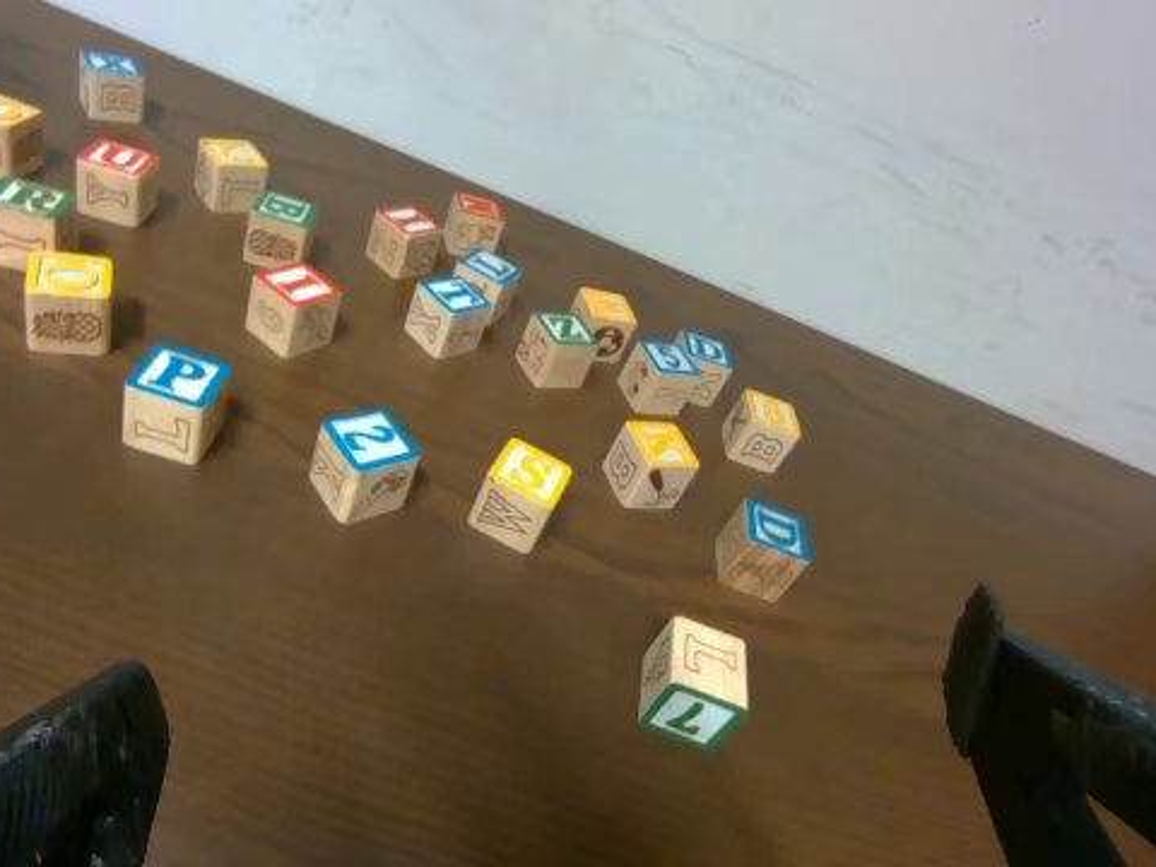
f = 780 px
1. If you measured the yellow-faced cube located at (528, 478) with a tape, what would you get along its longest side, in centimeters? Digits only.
4.2
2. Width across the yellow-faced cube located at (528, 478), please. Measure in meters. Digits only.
0.028
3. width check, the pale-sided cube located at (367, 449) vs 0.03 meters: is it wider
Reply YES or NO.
YES
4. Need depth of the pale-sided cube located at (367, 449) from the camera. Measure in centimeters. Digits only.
29.8
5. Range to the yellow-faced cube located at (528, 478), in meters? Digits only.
0.319
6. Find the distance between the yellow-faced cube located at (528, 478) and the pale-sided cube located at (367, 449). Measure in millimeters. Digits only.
66
